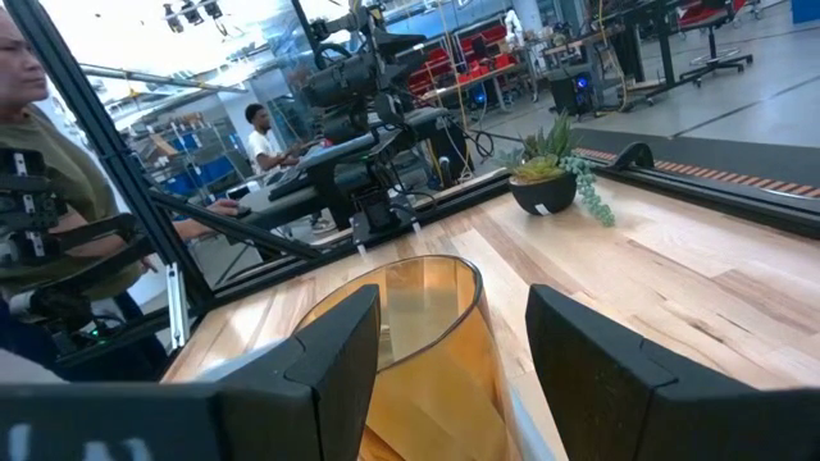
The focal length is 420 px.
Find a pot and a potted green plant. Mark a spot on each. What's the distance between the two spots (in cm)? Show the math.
Pot: at (545, 197), depth ≈ 60.2 cm
Potted green plant: at (554, 174), depth ≈ 58.8 cm
Gap in the image plane ≈ 3.3 cm
Depth gap = 60.2 − 58.8 = 1.4 cm
Straight-line distance = √(gap in the image plane² + depth gap²) = √(3.3² + 1.4²) = 3.6 cm
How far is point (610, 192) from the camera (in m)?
0.614
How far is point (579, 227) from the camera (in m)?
0.546
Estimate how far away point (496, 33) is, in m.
4.563
